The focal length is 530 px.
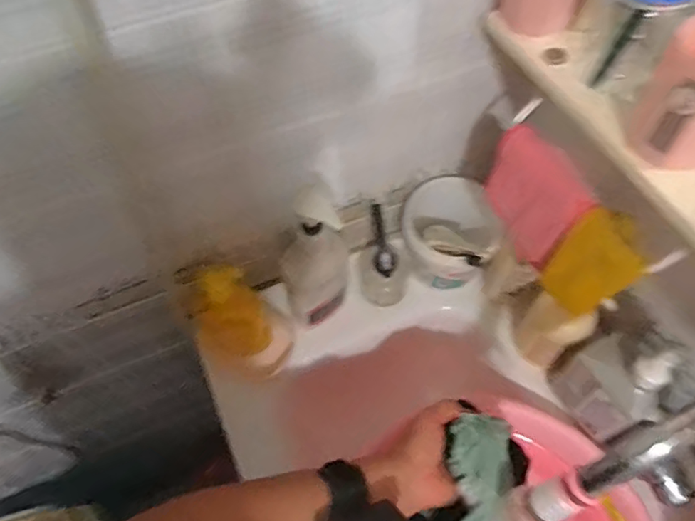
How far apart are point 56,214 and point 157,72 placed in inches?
7.40

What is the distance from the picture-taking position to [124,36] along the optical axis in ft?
1.335

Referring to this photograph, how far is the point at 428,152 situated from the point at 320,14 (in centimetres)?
27.4

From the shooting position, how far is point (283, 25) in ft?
1.453

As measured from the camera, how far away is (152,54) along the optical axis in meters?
0.427

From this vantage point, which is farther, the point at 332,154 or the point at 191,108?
the point at 332,154

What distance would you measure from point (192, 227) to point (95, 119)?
6.70 inches

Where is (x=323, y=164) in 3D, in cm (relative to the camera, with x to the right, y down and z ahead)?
(-2.7, -11.1, 61.0)

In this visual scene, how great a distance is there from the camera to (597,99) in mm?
441

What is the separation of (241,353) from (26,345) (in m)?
0.268

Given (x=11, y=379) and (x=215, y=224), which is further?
(x=11, y=379)

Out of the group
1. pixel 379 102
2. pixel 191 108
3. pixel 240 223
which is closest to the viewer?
pixel 191 108

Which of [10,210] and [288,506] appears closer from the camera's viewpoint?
[288,506]

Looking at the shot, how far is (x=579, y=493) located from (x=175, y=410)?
2.632ft

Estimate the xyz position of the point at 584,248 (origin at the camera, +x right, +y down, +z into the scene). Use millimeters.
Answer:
(210, -11, 465)

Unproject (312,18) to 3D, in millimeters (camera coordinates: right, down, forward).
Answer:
(-29, -207, 451)

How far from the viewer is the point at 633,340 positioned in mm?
599

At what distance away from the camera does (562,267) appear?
483 mm

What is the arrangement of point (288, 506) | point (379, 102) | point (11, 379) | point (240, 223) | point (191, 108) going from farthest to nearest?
point (11, 379)
point (240, 223)
point (379, 102)
point (191, 108)
point (288, 506)

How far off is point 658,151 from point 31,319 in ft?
2.225

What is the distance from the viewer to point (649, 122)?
38.3 centimetres

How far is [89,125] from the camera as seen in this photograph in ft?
1.513

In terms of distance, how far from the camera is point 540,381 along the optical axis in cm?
71.3
